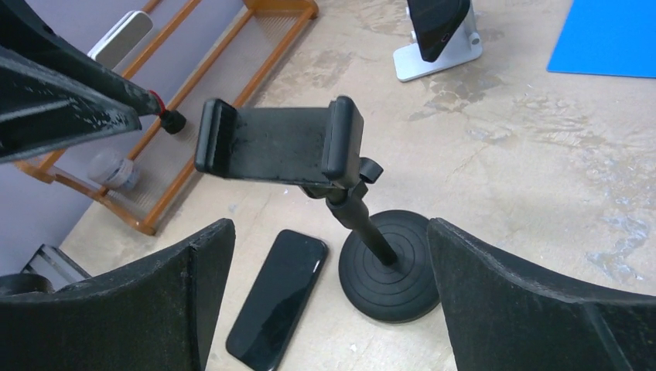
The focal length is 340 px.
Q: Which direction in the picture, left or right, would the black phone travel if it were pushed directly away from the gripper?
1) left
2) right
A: 1
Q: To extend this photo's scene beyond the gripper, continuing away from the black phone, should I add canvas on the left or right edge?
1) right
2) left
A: 1
